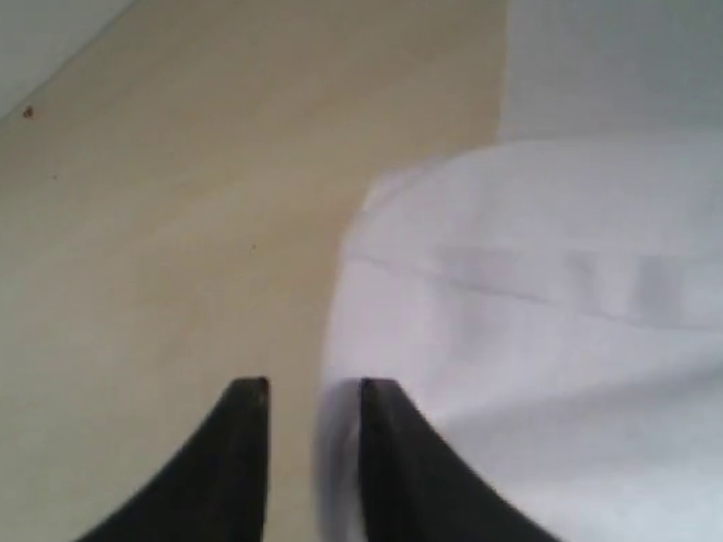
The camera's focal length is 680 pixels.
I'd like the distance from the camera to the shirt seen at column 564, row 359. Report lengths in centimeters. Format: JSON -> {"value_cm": 19.1}
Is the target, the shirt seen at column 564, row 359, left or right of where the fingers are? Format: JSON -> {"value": "right"}
